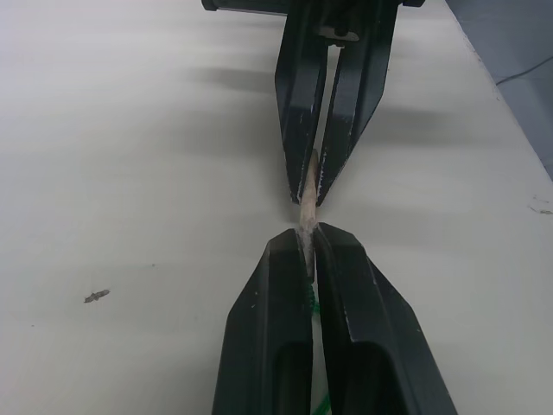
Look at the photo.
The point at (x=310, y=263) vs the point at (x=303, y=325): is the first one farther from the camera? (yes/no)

yes

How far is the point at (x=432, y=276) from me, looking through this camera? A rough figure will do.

0.10 m

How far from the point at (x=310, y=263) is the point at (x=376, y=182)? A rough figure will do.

0.05 m

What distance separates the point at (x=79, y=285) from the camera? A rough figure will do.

0.11 m

